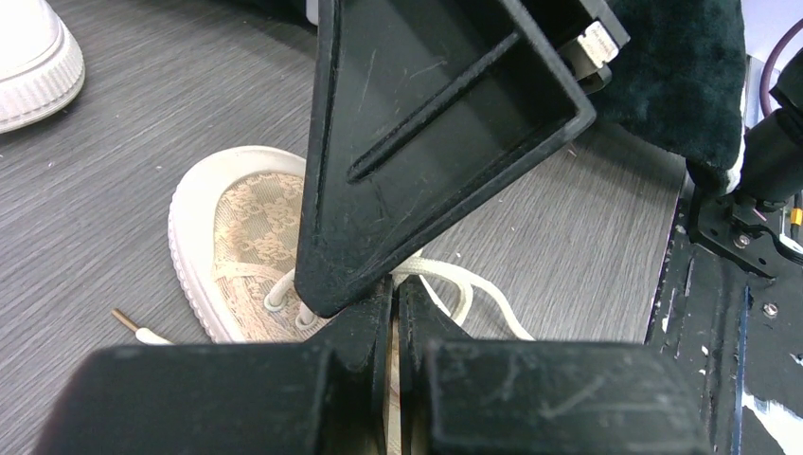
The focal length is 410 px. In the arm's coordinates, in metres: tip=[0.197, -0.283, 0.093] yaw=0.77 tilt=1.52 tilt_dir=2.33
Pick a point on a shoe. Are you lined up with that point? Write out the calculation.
Shoe: at (40, 52)
Where the gripper would land, going straight down: (394, 279)
Gap right in the image: about -0.189 m
Gap up in the image: about 0.131 m
Image right, in the arm's axes = (cos(yaw), sin(yaw)) = (cos(0.77), sin(0.77)) = (0.718, 0.696)
Image up, in the arm's axes = (-sin(yaw), cos(yaw)) = (-0.696, 0.718)
Move = gap right * image right + gap up * image up = -0.189 * (0.718, 0.696) + 0.131 * (-0.696, 0.718) = (-0.227, -0.037) m
Goal = tip + move = (0.197, -0.283) + (-0.227, -0.037) = (-0.030, -0.320) m
Length of the move = sqrt((-0.227)^2 + (-0.037)^2) = 0.230 m
Lined up (within 0.02 m)? 0.230 >= 0.02, so no
